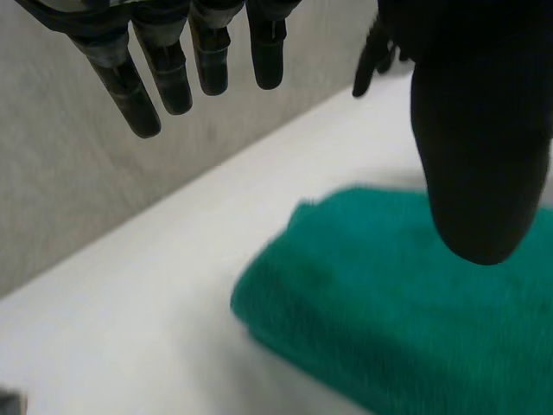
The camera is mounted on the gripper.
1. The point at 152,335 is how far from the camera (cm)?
32.6
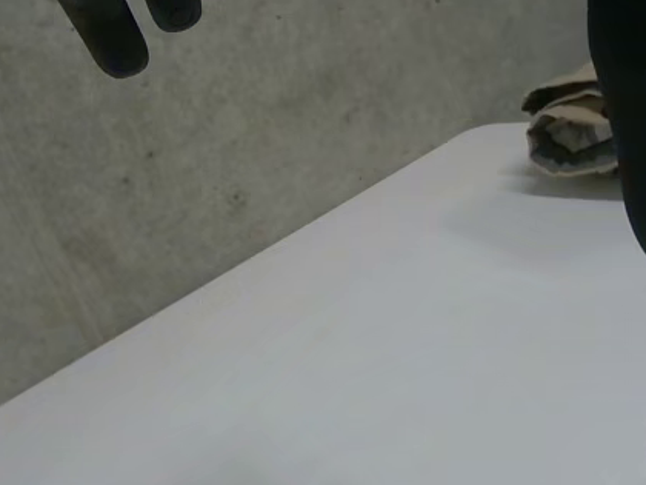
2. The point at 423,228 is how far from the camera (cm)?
65.3
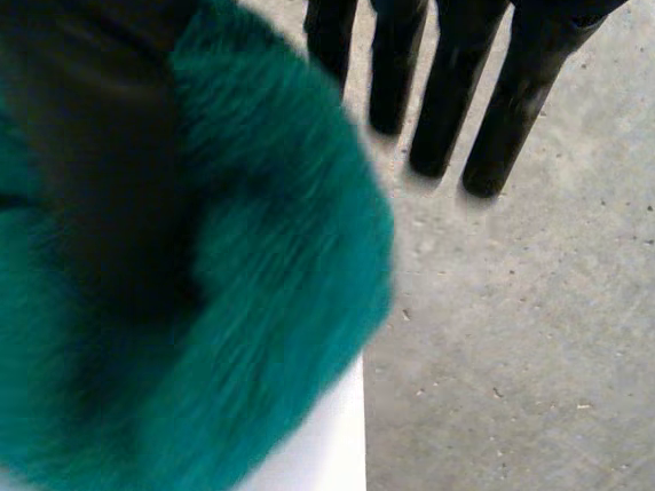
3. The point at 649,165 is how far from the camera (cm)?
48.4
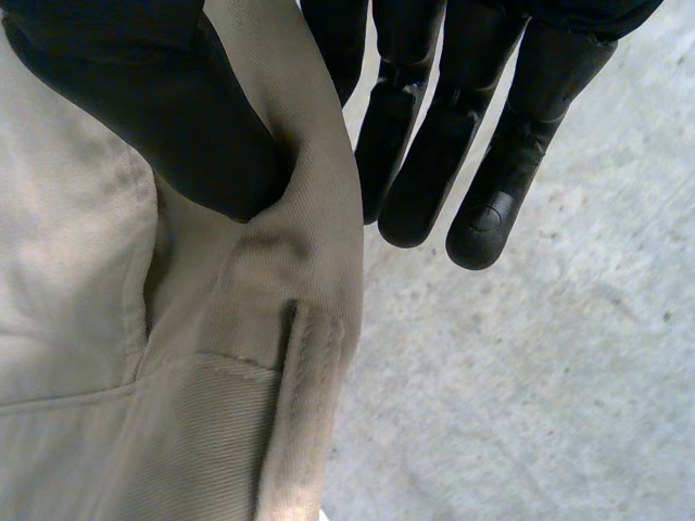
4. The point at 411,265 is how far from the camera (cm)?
72.3
